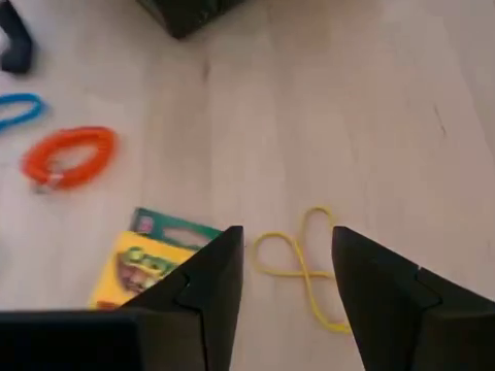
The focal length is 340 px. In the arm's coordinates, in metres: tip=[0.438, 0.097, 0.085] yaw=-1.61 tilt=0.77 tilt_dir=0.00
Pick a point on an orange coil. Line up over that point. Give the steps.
Orange coil: at (89, 135)
Going straight down, the gripper lands at: (285, 279)
Offset right in the image ≈ -0.132 m
Offset up in the image ≈ 0.095 m
Image right, in the arm's axes = (cos(yaw), sin(yaw)) = (cos(-1.61), sin(-1.61)) = (-0.039, -0.999)
Image up, in the arm's axes = (-sin(yaw), cos(yaw)) = (0.999, -0.039)
Move = offset right × image right + offset up × image up = -0.132 × (-0.039, -0.999) + 0.095 × (0.999, -0.039) = (0.100, 0.128) m
New position = tip + move = (0.438, 0.097) + (0.100, 0.128) = (0.538, 0.225) m
Length of the move = √(0.100² + 0.128²) = 0.162 m
Already lined up (within 0.02 m)? 0.162 ≥ 0.02, so no
